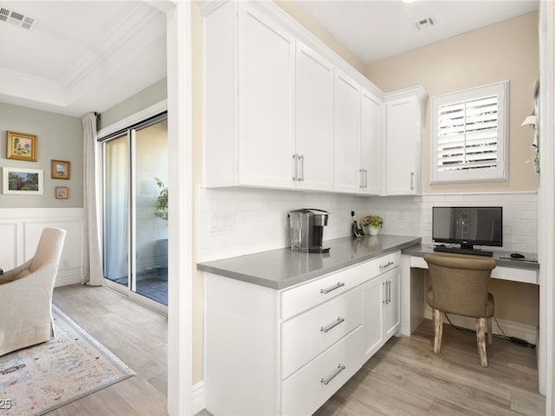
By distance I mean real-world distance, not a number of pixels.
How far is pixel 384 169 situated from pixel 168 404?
295 cm

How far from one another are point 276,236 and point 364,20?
2.28 m

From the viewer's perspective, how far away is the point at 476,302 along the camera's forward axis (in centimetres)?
240

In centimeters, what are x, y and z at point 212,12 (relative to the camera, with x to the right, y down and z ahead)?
(-40, -120, 187)

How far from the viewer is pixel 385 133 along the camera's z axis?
346 cm

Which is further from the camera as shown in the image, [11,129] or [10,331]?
[11,129]

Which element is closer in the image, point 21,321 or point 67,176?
point 21,321

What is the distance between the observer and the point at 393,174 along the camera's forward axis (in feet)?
11.3

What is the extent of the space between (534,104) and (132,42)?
11.6 feet

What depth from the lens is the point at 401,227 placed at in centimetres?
365

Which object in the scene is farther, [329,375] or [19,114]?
[19,114]

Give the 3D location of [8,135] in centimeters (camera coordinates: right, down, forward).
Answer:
(-366, -99, 408)

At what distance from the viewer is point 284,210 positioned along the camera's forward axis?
261 centimetres

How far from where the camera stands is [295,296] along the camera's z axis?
159 cm

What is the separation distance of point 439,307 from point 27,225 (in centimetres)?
518

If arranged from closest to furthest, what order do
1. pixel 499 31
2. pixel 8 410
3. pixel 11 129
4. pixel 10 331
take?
1. pixel 8 410
2. pixel 10 331
3. pixel 499 31
4. pixel 11 129

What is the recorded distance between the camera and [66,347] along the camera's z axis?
2.67 meters

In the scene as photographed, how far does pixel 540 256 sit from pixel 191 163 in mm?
2523

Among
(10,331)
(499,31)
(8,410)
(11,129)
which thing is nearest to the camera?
(8,410)

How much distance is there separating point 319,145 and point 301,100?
385 millimetres

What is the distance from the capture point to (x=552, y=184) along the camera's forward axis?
0.99 meters

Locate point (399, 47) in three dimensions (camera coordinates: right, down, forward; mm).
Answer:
(1360, -1801, 3490)

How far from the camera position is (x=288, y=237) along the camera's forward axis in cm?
263
